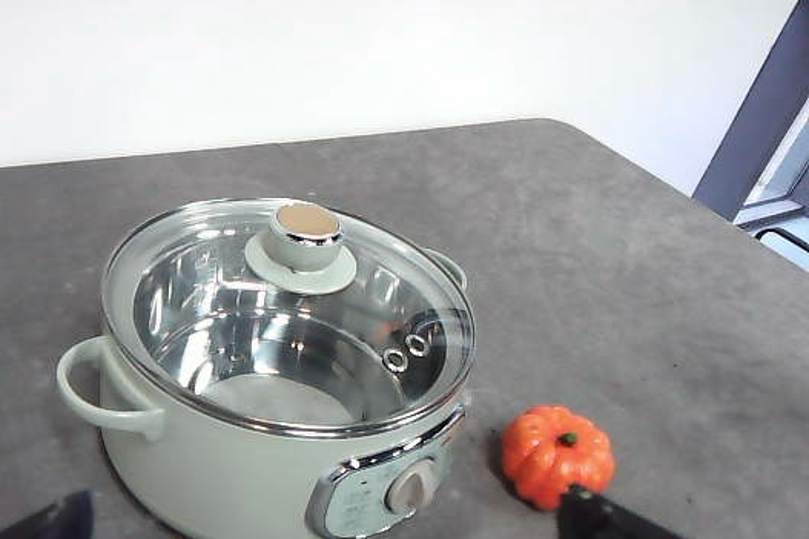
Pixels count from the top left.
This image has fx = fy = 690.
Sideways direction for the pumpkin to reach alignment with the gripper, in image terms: left.
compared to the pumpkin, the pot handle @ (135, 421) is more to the left in this shot.
